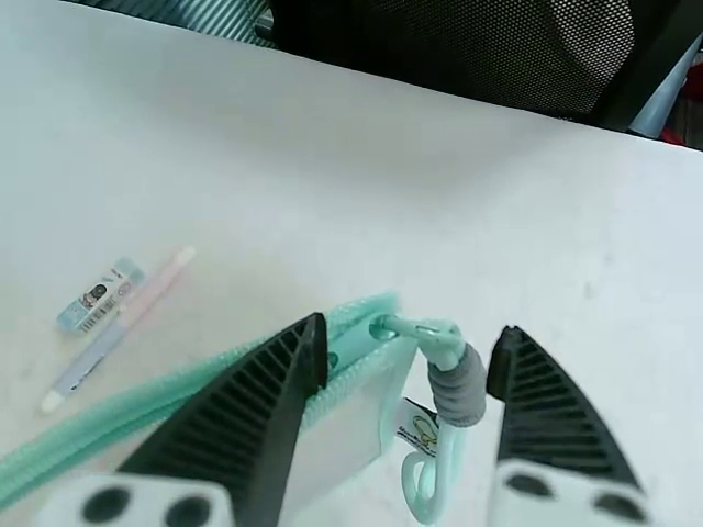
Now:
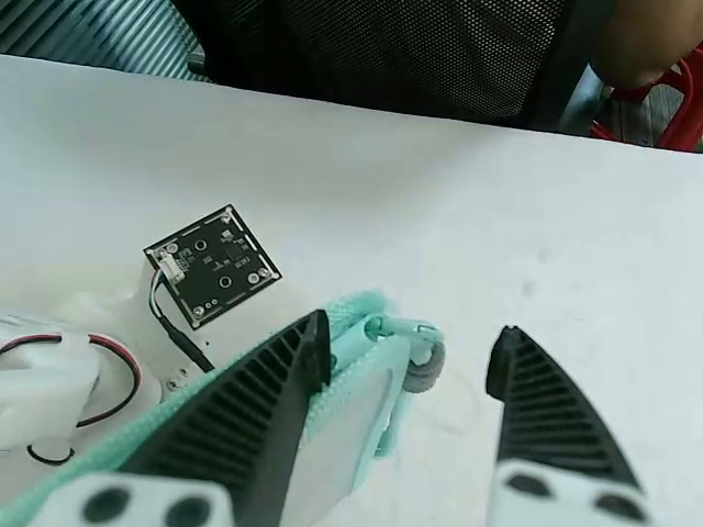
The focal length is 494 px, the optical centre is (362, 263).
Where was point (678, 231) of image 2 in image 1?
out of view
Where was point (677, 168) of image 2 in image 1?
out of view
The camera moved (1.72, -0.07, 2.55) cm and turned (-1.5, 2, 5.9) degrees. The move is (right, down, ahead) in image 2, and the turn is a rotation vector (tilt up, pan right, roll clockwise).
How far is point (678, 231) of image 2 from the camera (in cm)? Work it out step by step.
Match in image 1: out of view, so can't triangulate
Estimated depth ≈ 31.4 cm
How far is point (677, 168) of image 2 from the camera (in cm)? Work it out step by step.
Match in image 1: out of view, so can't triangulate
Estimated depth ≈ 32.9 cm
